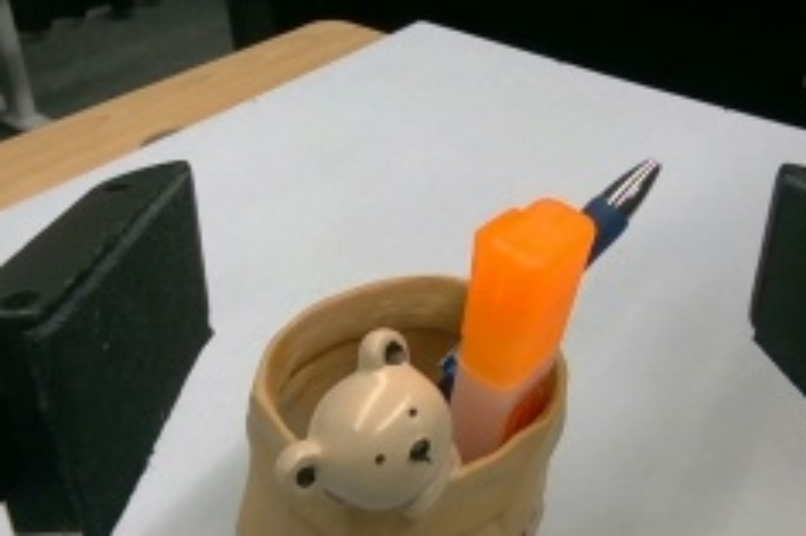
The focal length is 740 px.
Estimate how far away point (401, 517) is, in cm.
15.5
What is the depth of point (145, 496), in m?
0.236
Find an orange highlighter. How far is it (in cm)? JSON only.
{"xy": [534, 240], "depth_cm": 14.9}
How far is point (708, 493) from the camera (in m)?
0.250
